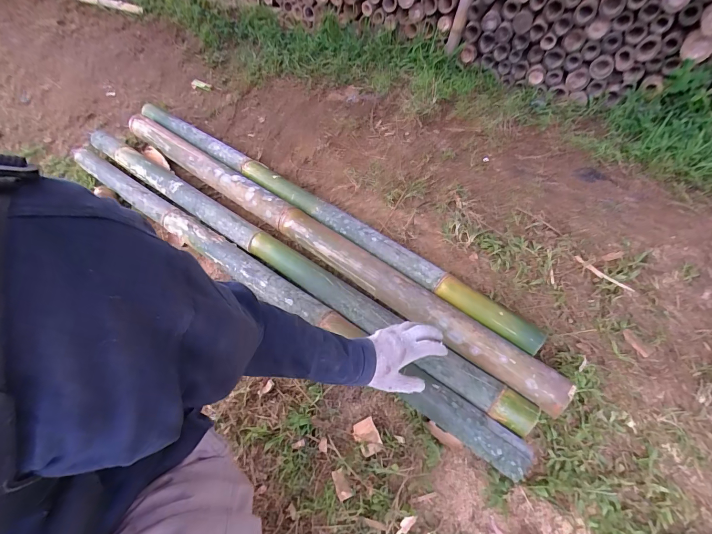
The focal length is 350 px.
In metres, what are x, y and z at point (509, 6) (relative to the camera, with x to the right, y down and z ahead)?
(0.511, -0.867, 1.154)

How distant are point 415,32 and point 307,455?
1578 millimetres

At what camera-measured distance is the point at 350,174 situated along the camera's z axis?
1.084m

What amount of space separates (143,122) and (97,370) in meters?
1.351

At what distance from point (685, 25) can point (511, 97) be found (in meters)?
0.485

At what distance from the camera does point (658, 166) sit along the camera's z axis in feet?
3.358

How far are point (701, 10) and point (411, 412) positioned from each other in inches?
54.75

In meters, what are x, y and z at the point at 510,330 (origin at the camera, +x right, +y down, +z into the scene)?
(0.310, 0.127, 0.694)

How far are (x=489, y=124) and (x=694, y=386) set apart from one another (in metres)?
0.892

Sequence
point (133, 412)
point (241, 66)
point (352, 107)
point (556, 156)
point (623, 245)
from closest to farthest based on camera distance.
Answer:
point (133, 412) → point (623, 245) → point (556, 156) → point (352, 107) → point (241, 66)

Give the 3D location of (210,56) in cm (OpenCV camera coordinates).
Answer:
(-67.7, -97.9, 161.4)

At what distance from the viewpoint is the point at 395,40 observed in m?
1.440

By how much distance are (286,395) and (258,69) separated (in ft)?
4.372

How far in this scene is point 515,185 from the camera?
1003 mm

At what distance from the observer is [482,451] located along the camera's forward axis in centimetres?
59.9

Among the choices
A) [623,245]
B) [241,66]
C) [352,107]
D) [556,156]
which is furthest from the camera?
[241,66]

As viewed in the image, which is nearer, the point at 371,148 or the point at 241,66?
the point at 371,148

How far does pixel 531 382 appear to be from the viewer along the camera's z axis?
629 mm

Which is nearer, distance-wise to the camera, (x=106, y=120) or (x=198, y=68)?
(x=106, y=120)

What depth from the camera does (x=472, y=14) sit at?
1.307 meters

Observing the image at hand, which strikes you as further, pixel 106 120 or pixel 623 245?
pixel 106 120

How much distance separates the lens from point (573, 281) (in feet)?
2.703

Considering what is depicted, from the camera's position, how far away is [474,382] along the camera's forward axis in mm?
649
